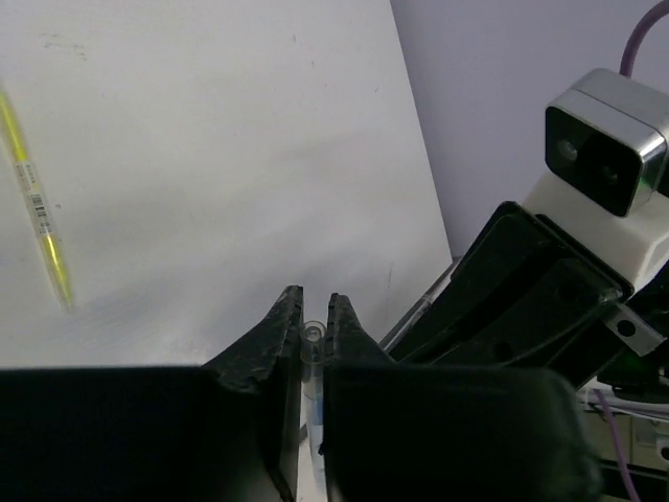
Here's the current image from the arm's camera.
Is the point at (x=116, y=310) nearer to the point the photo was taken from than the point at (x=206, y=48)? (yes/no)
Yes
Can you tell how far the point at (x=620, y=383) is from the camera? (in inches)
10.1 inches
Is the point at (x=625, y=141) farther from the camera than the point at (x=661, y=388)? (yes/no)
No
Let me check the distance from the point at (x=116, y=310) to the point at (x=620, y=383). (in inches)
13.5 inches
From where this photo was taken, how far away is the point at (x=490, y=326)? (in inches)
6.5 inches
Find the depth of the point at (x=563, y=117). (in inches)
5.8 inches
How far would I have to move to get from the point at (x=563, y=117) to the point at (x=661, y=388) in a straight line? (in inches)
7.8 inches
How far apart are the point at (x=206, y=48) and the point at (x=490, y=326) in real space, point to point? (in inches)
14.0 inches
